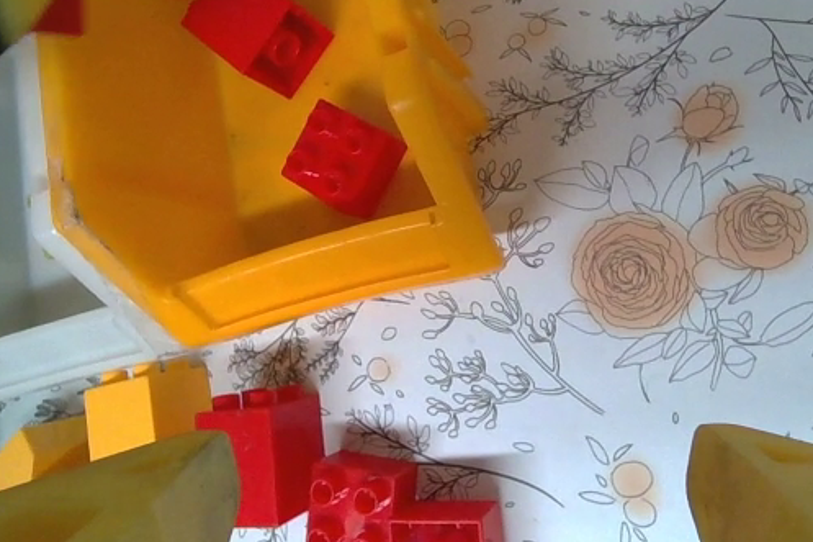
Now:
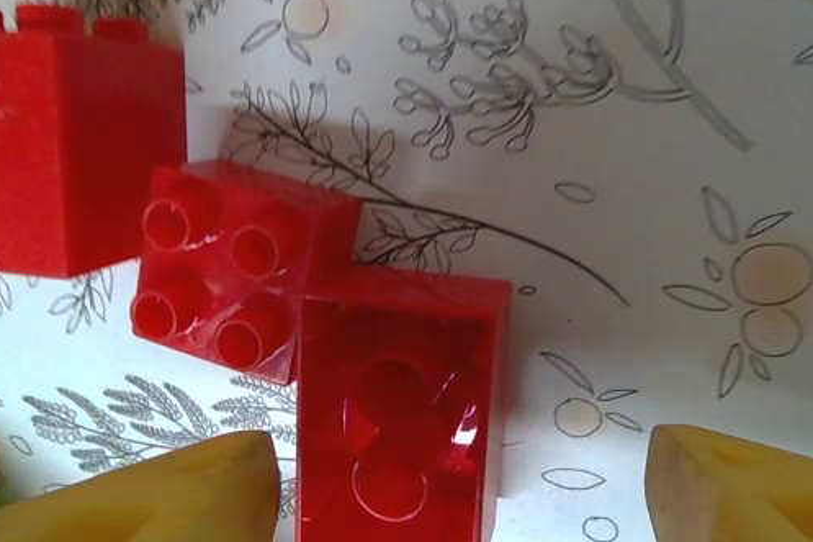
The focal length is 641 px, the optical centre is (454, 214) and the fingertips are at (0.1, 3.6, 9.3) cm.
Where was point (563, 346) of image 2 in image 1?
[534, 535]
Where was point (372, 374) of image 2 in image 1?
out of view
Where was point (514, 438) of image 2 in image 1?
out of view
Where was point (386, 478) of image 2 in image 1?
out of view
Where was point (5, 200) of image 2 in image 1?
[249, 489]
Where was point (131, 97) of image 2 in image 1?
[299, 427]
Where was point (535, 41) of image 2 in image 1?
[490, 371]
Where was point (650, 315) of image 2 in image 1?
[575, 511]
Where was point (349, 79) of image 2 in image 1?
[403, 400]
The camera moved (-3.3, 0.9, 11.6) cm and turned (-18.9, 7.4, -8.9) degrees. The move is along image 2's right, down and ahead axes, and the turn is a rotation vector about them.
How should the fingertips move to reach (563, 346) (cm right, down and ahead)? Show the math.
In image 1: (534, 535)
Lens distortion: small
Corrected for the turn = (534, 535) rotated by (18.9, -7.4, 8.9) degrees = (417, 302)
Parallax in x = 417 - 563 = -146 px
Pixels from centre = 417 - 454 = -37 px
Depth = (focal length × move right - pixels from centre × move ahead) / parallax = (641 × (-3.3) - (-37) × 11.6) / (-146) = (-2115.3 - (-429.2)) / (-146) = -1686.1 / (-146) = 11.5 cm
Right of the camera = (x - centre x) × depth / focal length = (563 - 454) × 11.5 / 641 = 2.0 cm
Down from the camera = (y - centre y) × depth / focal length = (346 - 214) × 11.5 / 641 = 2.4 cm
From the fingertips = (right, down, depth) - fingertips = (2.0, 2.4, 11.5) - (0.1, 3.6, 9.3) = (1.9, -1.2, 2.2) cm
Between the fingers? no
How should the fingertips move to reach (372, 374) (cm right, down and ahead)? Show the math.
In image 1: out of view, so can't triangulate
Depth ≈ 10.3 cm
Right of the camera = (x - centre x) × depth / focal length = (372 - 454) × 10.3 / 641 = -1.3 cm
Down from the camera = (y - centre y) × depth / focal length = (374 - 214) × 10.3 / 641 = 2.6 cm
From the fingertips = (right, down, depth) - fingertips = (-1.3, 2.6, 10.3) - (0.1, 3.6, 9.3) = (-1.4, -1.0, 1.0) cm
Between the fingers? maybe
